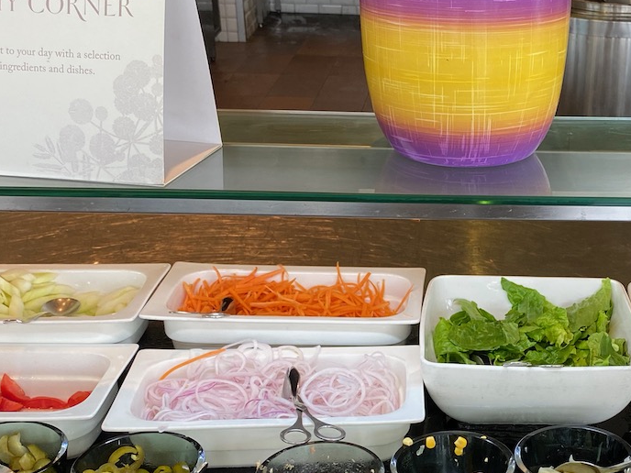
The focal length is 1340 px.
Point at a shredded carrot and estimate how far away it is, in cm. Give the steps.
Location: (291, 297)
Opposite edges: (183, 291), (409, 297)
Apparent size = √((409 - 183)² + (297 - 291)²) = 226 px
True size ≈ 24.5 cm
Distance = focal length · true size / apparent size = 1340 · 24.5 / 226 = 145.3 cm
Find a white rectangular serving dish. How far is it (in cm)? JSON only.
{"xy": [19, 333], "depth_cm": 139.2}
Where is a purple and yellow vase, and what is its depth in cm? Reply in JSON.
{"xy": [465, 47], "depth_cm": 107.1}
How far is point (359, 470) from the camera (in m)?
1.25
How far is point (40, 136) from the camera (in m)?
1.08
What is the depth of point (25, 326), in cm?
139.6
